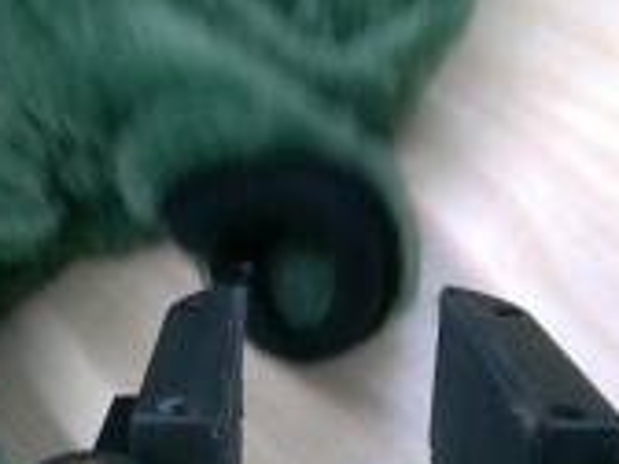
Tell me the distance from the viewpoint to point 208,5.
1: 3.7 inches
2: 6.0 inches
2
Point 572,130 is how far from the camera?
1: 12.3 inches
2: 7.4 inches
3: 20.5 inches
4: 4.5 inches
2
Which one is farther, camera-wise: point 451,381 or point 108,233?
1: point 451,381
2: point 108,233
2
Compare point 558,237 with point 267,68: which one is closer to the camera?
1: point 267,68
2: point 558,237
1
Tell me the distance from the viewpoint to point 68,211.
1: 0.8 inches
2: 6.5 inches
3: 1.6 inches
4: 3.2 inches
2
